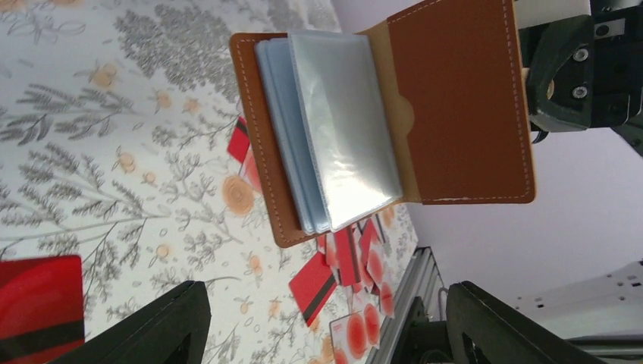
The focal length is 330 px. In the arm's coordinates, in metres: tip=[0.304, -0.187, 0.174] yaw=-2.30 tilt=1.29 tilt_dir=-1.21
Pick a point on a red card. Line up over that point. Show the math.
Red card: at (313, 283)
Going straight down, the gripper lands at: (65, 343)
Gap right in the picture ≈ 0.226 m
Gap up in the picture ≈ 0.085 m
Picture right, in the arm's axes = (cos(yaw), sin(yaw)) = (cos(-2.30), sin(-2.30)) = (-0.666, -0.746)
Picture up, in the arm's axes = (-sin(yaw), cos(yaw)) = (0.746, -0.666)
Move = gap right × picture right + gap up × picture up = 0.226 × (-0.666, -0.746) + 0.085 × (0.746, -0.666) = (-0.087, -0.225) m
Goal = tip + move = (0.304, -0.187) + (-0.087, -0.225) = (0.217, -0.412) m
Length of the move = √((-0.087)² + (-0.225)²) = 0.241 m
Lined up to begin with (within 0.02 m)? 0.241 ≥ 0.02, so no
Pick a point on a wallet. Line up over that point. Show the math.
Wallet: at (445, 47)
Going straight down, the gripper lands at: (65, 343)
Gap right in the picture ≈ 0.026 m
Gap up in the picture ≈ 0.112 m
Picture right, in the arm's axes = (cos(yaw), sin(yaw)) = (cos(-2.30), sin(-2.30)) = (-0.666, -0.746)
Picture up, in the arm's axes = (-sin(yaw), cos(yaw)) = (0.746, -0.666)
Move = gap right × picture right + gap up × picture up = 0.026 × (-0.666, -0.746) + 0.112 × (0.746, -0.666) = (0.066, -0.094) m
Goal = tip + move = (0.304, -0.187) + (0.066, -0.094) = (0.370, -0.281) m
Length of the move = √(0.066² + (-0.094)²) = 0.115 m
Lined up to begin with (within 0.02 m)? 0.115 ≥ 0.02, so no
